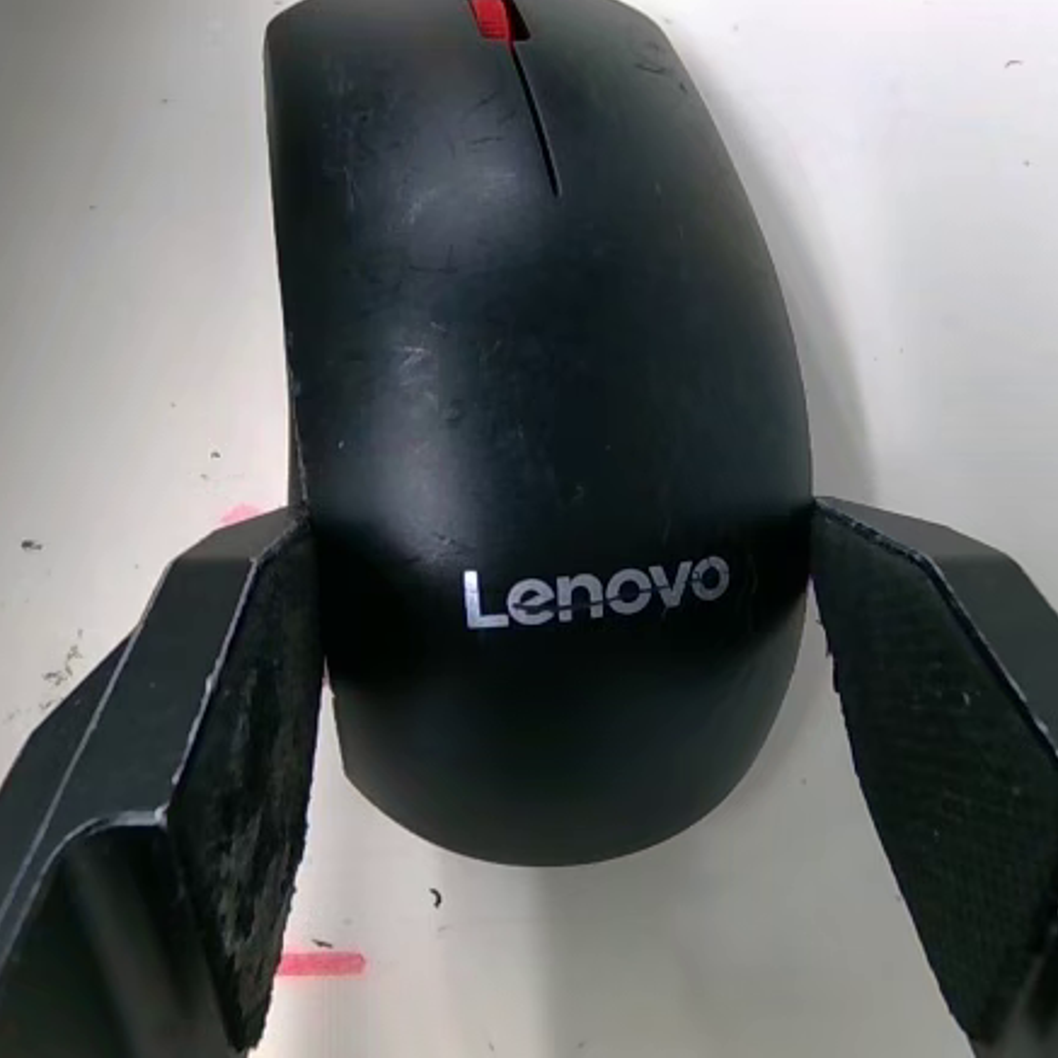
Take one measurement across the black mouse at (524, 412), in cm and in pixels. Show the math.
Physical size ≈ 6.1 cm
Edges: (297, 434), (801, 386)
Size in pixels = √((801 - 297)² + (434 - 386)²) = 506 px
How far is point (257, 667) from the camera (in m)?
0.075
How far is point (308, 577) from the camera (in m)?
0.096
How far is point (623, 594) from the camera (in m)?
0.093
